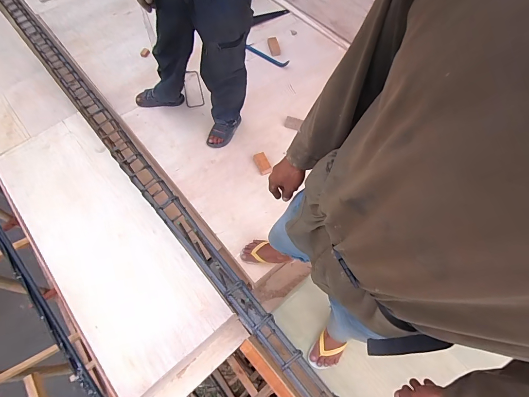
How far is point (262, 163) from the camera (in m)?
1.500
